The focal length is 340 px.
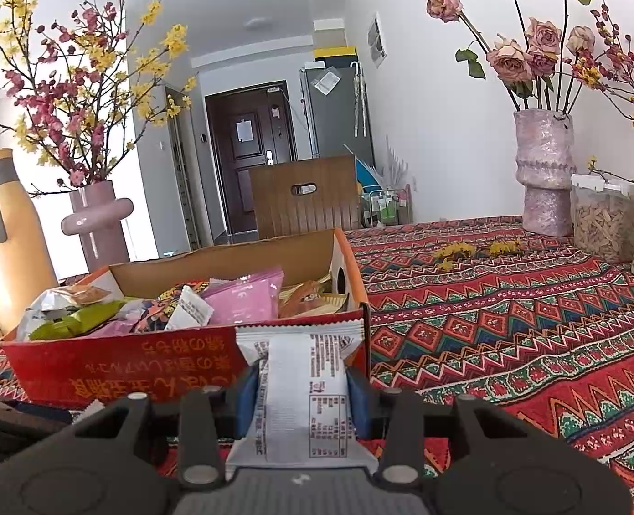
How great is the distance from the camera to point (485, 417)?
0.072m

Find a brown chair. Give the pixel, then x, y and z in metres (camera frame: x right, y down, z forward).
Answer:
(306, 198), at (-0.038, -0.212, 1.215)

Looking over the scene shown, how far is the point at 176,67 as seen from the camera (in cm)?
339.5

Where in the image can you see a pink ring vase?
(96, 221)

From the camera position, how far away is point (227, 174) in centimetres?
465.6

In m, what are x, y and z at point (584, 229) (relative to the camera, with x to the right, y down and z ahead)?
(0.425, -0.058, 0.415)

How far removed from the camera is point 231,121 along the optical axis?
175.74 inches

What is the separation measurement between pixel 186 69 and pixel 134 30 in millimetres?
1418

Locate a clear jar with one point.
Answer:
[602,221]

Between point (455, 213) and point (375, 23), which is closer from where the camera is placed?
point (455, 213)

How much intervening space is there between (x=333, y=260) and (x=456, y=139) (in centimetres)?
110.1

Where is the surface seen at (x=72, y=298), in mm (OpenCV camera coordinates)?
(-217, 31, 243)

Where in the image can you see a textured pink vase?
(545, 171)

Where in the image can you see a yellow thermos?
(5, 239)

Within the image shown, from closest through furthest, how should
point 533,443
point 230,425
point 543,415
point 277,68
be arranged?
point 533,443 < point 230,425 < point 543,415 < point 277,68

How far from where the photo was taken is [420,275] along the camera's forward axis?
411 millimetres

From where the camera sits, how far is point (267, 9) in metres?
2.806

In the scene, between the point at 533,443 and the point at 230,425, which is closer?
the point at 533,443

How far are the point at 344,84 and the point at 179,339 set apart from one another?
121.39 inches

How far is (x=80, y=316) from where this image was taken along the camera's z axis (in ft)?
0.767

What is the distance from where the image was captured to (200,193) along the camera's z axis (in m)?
3.776

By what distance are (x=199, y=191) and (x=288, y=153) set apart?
4.841 ft
